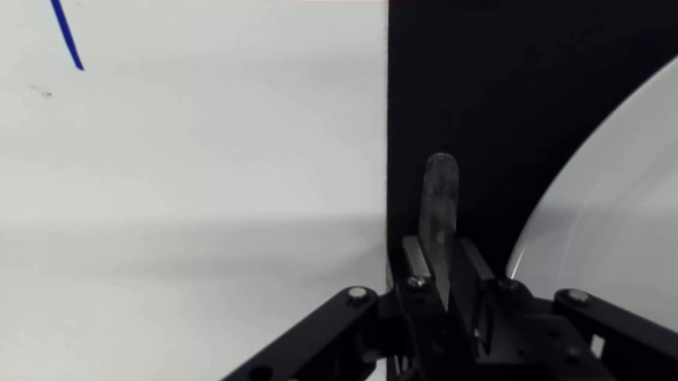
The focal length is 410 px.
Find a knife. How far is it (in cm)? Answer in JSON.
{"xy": [440, 193], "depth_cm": 15.6}
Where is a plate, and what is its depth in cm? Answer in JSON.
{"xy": [627, 137], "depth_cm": 13.9}
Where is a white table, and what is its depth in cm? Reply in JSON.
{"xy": [191, 149], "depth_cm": 15.0}
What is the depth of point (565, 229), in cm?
15.6
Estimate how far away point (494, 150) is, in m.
0.150
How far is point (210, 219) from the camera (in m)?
0.163
